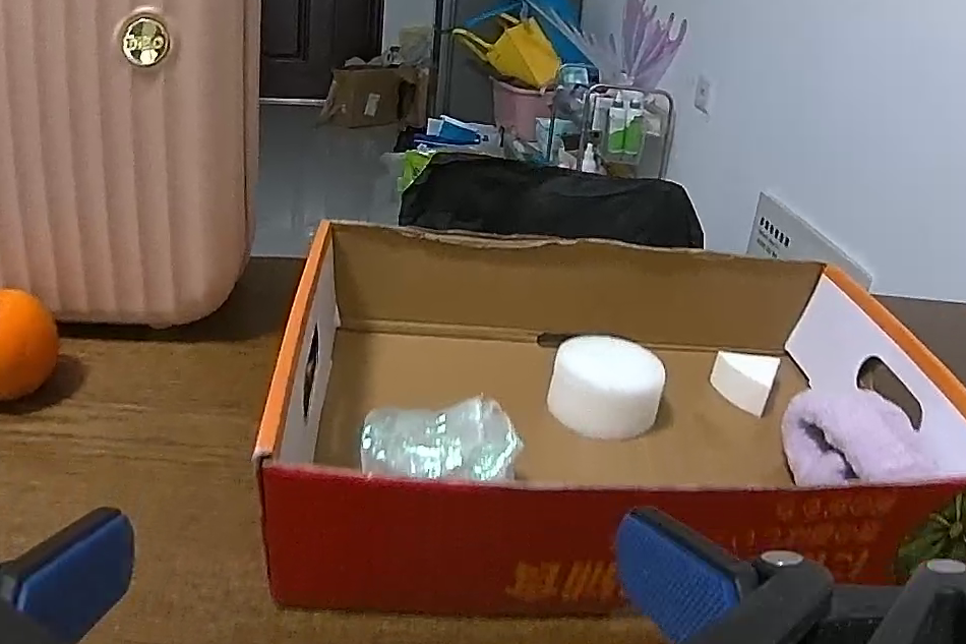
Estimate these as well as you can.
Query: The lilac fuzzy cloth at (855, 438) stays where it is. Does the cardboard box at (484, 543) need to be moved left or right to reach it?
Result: right
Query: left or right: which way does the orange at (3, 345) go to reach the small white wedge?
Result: right
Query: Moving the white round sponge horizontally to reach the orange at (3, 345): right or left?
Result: left
